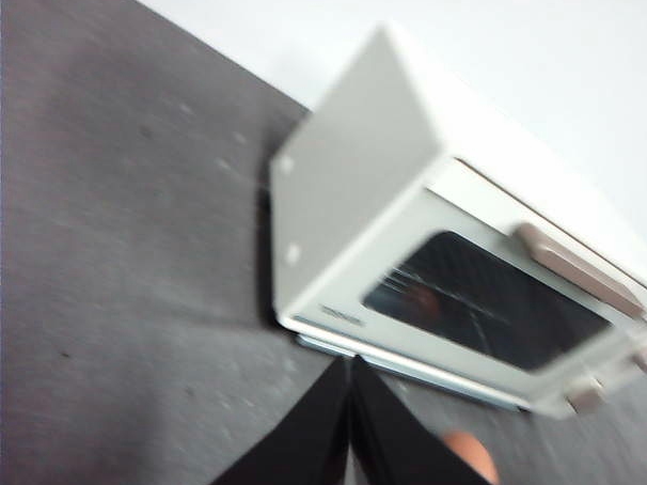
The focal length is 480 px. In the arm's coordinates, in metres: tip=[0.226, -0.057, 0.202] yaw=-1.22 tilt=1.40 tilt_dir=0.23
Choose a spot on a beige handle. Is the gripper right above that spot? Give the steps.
Beige handle: pixel (545, 250)
Spot straight below the gripper: below the image
Gap right in the image ≈ 0.131 m
Gap up in the image ≈ 0.157 m
Image right, in the arm's axes = (cos(yaw), sin(yaw)) = (cos(-1.22), sin(-1.22)) = (0.344, -0.939)
Image up, in the arm's axes = (-sin(yaw), cos(yaw)) = (0.939, 0.344)
Move = gap right · image right + gap up · image up = 0.131 · (0.344, -0.939) + 0.157 · (0.939, 0.344) = (0.192, -0.069) m
Goal = tip + move = (0.226, -0.057) + (0.192, -0.069) = (0.418, -0.126) m
Distance to move = √(0.192² + (-0.069)²) = 0.204 m
Lined up (within 0.02 m)? 0.204 ≥ 0.02, so no
